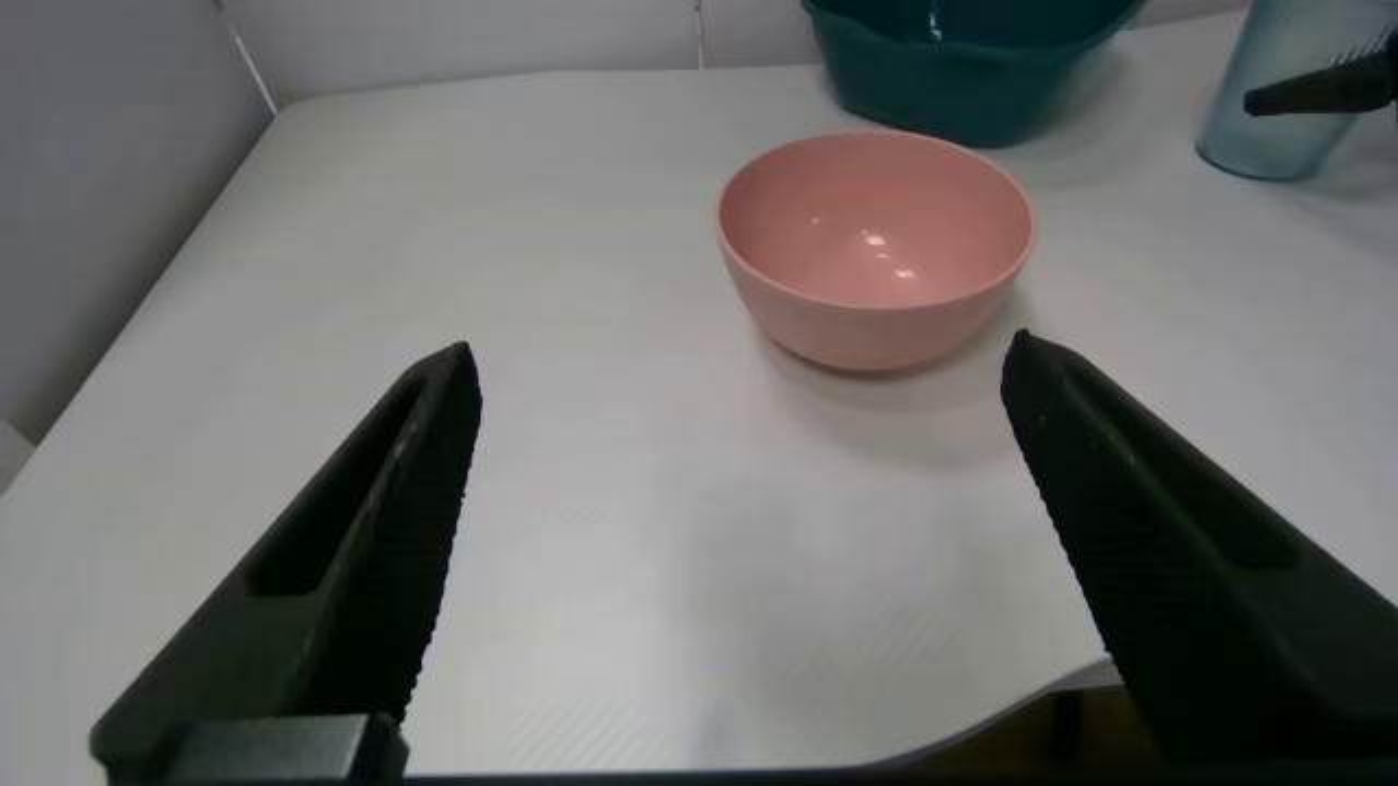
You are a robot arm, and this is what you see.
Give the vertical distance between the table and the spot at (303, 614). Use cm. Approx. 20.2 cm.
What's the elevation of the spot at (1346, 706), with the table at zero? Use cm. Approx. 20.1 cm.
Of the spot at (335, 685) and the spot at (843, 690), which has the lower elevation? The spot at (843, 690).
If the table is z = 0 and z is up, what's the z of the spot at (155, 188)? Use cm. Approx. 2.6 cm.
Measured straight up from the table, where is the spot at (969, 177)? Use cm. Approx. 5.9 cm.
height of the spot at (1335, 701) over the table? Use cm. Approx. 20.1 cm.
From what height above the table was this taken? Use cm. Approx. 26.8 cm.
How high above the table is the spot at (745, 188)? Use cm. Approx. 6.2 cm.
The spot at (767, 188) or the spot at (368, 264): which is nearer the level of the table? The spot at (368, 264).
